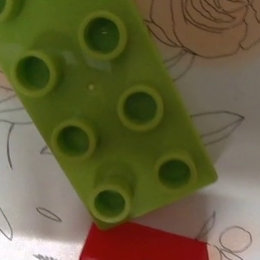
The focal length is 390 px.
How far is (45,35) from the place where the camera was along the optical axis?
0.268ft

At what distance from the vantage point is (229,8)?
8.6cm

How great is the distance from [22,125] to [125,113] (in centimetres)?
3.1

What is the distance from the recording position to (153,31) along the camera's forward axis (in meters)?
0.089

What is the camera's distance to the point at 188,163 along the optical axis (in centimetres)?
8.2

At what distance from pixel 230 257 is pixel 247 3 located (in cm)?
6.5

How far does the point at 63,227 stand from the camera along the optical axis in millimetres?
106

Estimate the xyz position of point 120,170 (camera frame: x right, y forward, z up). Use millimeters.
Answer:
(-2, 88, -9)

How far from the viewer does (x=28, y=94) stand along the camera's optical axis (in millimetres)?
81

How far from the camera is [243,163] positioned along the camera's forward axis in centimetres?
9.6

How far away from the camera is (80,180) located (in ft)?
0.294

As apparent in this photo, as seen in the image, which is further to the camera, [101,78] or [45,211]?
[45,211]

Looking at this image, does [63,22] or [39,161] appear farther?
[39,161]

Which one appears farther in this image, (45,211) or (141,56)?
(45,211)

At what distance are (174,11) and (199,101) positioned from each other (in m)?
0.021

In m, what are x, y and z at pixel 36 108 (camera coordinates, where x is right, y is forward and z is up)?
(-0.020, 0.086, 0.005)

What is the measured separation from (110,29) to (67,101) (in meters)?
0.018

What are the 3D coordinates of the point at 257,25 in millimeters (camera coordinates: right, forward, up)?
(29, 87, 23)

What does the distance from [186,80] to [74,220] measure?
0.157ft

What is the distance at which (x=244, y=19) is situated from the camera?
8.7 centimetres

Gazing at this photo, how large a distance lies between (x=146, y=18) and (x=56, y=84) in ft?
0.083
